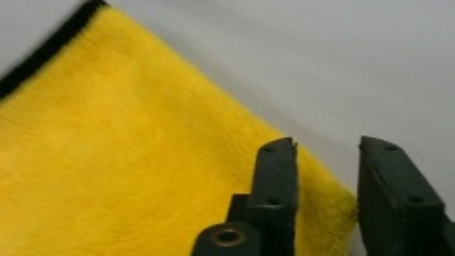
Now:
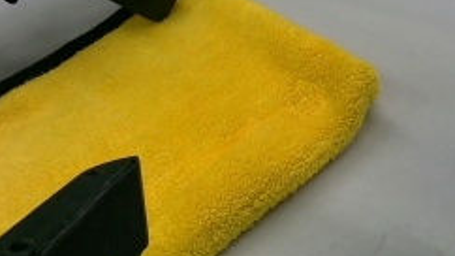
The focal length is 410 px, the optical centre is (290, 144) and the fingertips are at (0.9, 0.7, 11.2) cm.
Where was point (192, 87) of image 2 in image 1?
[117, 203]
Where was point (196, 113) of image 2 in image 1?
[122, 249]
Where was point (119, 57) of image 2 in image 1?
[22, 140]
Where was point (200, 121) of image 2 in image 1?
out of view
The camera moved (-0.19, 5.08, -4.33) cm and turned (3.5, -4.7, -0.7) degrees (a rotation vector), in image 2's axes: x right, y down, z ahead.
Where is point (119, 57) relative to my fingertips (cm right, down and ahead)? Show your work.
Same point in image 1: (22, 140)
Lens distortion: small
Without the rotation = (22, 140) rotated by (-3.5, 4.7, 0.7) degrees = (67, 162)
Parallax in y = 162 - 57 = 105 px
Pixels from centre = 162 - 144 = 18 px
Depth = (focal length × move down - pixels from centre × move ahead) / parallax = (410 × 5.08 - 18 × (-4.33)) / 105 = (2082.8 - (-77.94)) / 105 = 2160.74 / 105 = 20.6 cm
Right of the camera = (x - centre x) × depth / focal length = (119 - 290) × 20.6 / 410 = -8.6 cm
Down from the camera = (y - centre y) × depth / focal length = (57 - 144) × 20.6 / 410 = -4.4 cm
From the fingertips = (right, down, depth) - fingertips = (-8.6, -4.4, 20.6) - (0.9, 0.7, 11.2) = (-9.5, -5.1, 9.4) cm
If I closed now, would that point be between the fingertips? no
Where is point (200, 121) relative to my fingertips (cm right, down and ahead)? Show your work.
Same point in image 1: out of view, so can't triangulate
Depth by eye ≈ 17.4 cm
Right of the camera = (x - centre x) × depth / focal length = (200 - 290) × 17.4 / 410 = -3.8 cm
Down from the camera = (y - centre y) × depth / focal length = (121 - 144) × 17.4 / 410 = -1.0 cm
From the fingertips = (right, down, depth) - fingertips = (-3.8, -1.0, 17.4) - (0.9, 0.7, 11.2) = (-4.7, -1.7, 6.2) cm
If I closed now, would that point be between the fingertips? no
